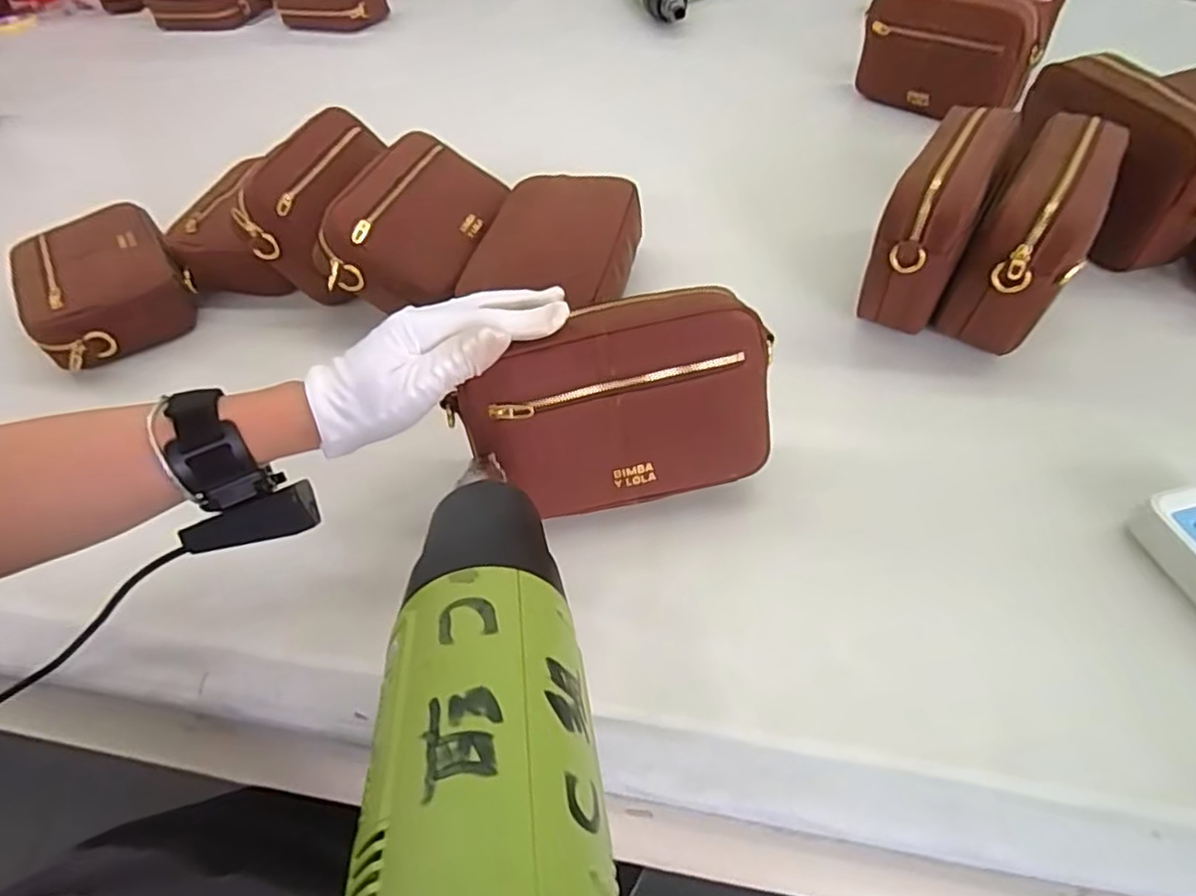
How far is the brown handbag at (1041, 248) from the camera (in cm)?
51.9
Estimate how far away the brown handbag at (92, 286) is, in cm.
63.6
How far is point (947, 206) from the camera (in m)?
0.505
